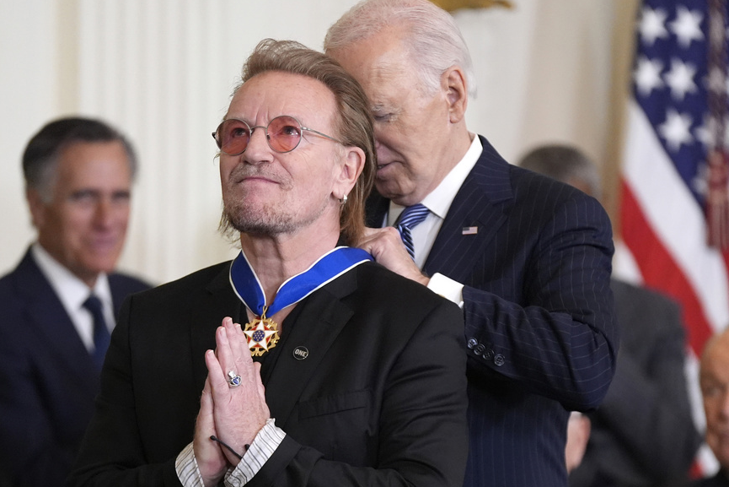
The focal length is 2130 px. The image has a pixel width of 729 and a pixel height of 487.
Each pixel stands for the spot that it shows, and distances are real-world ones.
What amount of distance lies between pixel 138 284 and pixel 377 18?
3.73 meters

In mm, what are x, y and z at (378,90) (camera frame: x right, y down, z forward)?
(32, -344, 4802)

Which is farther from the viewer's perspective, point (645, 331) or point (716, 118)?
point (716, 118)

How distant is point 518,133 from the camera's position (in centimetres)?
1204

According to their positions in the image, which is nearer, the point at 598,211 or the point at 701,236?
the point at 598,211

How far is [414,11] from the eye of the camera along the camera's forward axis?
16.3ft

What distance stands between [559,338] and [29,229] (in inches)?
209

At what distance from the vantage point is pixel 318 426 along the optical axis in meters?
3.96

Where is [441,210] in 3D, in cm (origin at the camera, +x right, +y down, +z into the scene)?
(18, -8, 499)

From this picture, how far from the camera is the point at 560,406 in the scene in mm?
4829

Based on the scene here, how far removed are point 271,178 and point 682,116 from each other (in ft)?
26.6

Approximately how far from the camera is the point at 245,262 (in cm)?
441

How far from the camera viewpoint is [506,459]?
4554 mm

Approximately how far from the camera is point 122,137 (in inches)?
326

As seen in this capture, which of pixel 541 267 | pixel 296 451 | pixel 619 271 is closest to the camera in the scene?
pixel 296 451

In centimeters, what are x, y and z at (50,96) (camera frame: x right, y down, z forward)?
(-137, -64, 932)

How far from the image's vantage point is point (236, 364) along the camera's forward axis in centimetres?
374

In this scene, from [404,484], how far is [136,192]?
6.20m

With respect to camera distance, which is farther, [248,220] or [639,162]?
[639,162]

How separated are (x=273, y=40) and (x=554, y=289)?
797mm

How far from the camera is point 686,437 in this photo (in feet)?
27.6

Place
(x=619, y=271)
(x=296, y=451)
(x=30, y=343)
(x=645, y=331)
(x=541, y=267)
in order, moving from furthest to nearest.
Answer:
(x=619, y=271) → (x=645, y=331) → (x=30, y=343) → (x=541, y=267) → (x=296, y=451)

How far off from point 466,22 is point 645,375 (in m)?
3.50
